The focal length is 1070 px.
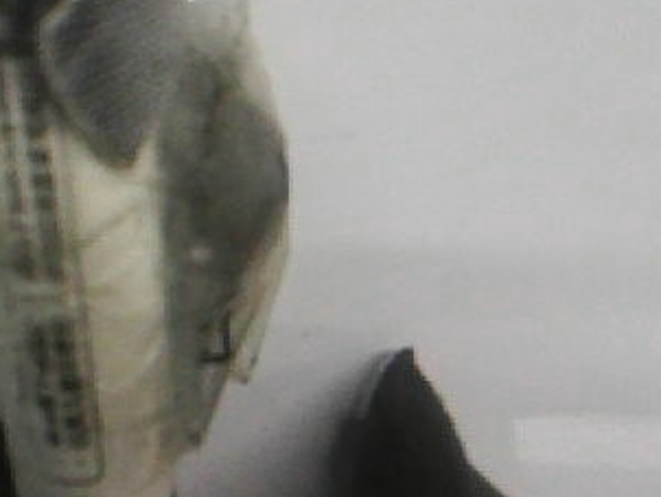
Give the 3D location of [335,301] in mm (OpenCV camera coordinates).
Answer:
(1, 5, 112)

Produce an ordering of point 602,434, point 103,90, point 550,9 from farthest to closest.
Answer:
point 602,434 > point 550,9 > point 103,90

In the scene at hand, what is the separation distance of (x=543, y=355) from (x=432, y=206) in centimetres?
2.2

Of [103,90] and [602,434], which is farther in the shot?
[602,434]

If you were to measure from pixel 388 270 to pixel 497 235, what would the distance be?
1.1cm

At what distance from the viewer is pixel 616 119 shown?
0.106 m

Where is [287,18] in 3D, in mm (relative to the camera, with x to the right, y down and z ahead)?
(-4, -21, 97)

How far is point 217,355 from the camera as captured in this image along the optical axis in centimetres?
10.0

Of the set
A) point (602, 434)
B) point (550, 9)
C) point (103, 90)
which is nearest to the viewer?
point (103, 90)

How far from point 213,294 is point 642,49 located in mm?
46

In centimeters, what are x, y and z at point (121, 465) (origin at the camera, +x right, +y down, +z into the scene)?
(-1.8, 1.8, 8.9)

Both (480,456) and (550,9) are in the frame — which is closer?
(550,9)

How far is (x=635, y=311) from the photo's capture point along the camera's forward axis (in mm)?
115

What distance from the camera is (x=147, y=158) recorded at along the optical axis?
0.077 metres

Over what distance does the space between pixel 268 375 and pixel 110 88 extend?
2.03 inches

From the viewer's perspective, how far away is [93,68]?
70mm

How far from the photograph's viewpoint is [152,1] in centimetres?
7.3

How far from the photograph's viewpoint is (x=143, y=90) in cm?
7.4

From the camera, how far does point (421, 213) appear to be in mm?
107

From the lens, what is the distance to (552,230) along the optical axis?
0.359 ft
